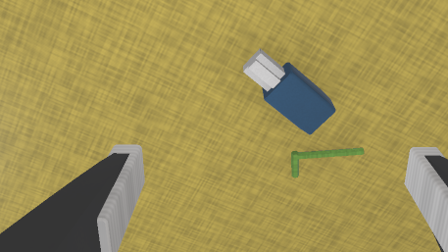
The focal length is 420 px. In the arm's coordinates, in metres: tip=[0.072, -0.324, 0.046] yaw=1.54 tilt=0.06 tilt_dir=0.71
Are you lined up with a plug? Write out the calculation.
Plug: pixel (290, 92)
Going straight down, the gripper lands at: (261, 83)
Error right in the image ~ 0.012 m
Error up in the image ~ 0.001 m
Image right, in the arm's axes = (cos(yaw), sin(yaw)) = (cos(1.54), sin(1.54)) = (0.031, 1.000)
Image up, in the arm's axes = (-sin(yaw), cos(yaw)) = (-1.000, 0.031)
Move = error right * image right + error up * image up = 0.012 * (0.031, 1.000) + 0.001 * (-1.000, 0.031) = (-0.001, 0.012) m
Target = tip + move = (0.072, -0.324) + (-0.001, 0.012) = (0.071, -0.312) m
Distance to move = sqrt((-0.001)**2 + 0.012**2) = 0.012 m
Lined up (within 0.02 m)? 0.012 < 0.02, so yes
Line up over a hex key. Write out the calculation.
Hex key: pixel (320, 154)
Going straight down, the gripper lands at: (261, 83)
Error right in the image ~ 0.030 m
Error up in the image ~ -0.039 m
Image right, in the arm's axes = (cos(yaw), sin(yaw)) = (cos(1.54), sin(1.54)) = (0.031, 1.000)
Image up, in the arm's axes = (-sin(yaw), cos(yaw)) = (-1.000, 0.031)
Move = error right * image right + error up * image up = 0.030 * (0.031, 1.000) + (-0.039) * (-1.000, 0.031) = (0.040, 0.029) m
Target = tip + move = (0.072, -0.324) + (0.040, 0.029) = (0.112, -0.295) m
Distance to move = sqrt(0.040**2 + 0.029**2) = 0.049 m
Already lined up (within 0.02 m)? 0.049 >= 0.02, so no
